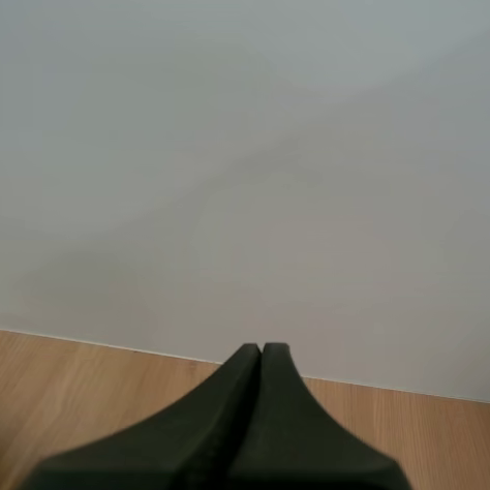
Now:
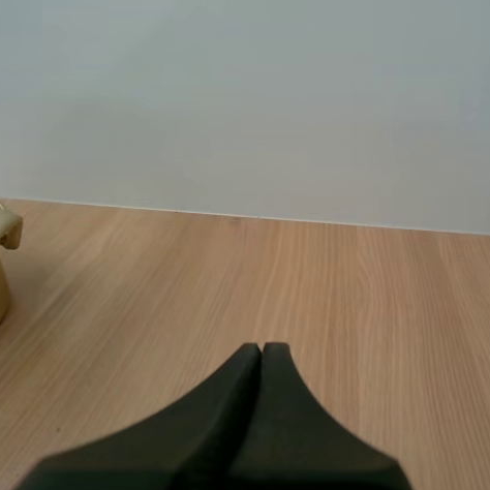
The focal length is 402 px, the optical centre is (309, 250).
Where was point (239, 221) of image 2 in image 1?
[195, 366]
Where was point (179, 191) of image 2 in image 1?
[139, 336]
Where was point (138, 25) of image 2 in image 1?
[104, 223]
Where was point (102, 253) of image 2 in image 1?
[62, 413]
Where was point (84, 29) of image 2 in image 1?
[51, 220]
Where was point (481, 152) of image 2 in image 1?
[414, 338]
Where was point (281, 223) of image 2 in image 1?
hidden
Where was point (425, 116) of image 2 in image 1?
[367, 312]
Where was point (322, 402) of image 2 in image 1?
out of view
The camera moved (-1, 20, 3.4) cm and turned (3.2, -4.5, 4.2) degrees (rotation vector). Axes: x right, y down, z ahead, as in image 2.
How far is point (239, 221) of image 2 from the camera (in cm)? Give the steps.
Match in image 1: (195, 366)
Lens distortion: small
With the camera's turn undone = (195, 366) rotated by (-3.2, 4.5, -4.2) degrees = (236, 395)
Shift in y = 395 - 221 = 174 px
Pixels from centre = 395 - 250 = 145 px
Depth = (focal length * move down - pixels from centre * move ahead) / shift = (402 * 20 - 145 * 3.4) / 174 = (8040 - 493) / 174 = 7547 / 174 = 43.4 cm
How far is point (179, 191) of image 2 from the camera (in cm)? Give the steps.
Match in image 1: (139, 336)
Lens distortion: small
With the camera's turn undone = (139, 336) rotated by (-3.2, 4.5, -4.2) degrees = (180, 368)
Shift in y = 368 - 191 = 177 px
Pixels from centre = 368 - 250 = 118 px
Depth = (focal length * move down - pixels from centre * move ahead) / shift = (402 * 20 - 118 * 3.4) / 177 = (8040 - 401.2) / 177 = 7638.8 / 177 = 43.2 cm
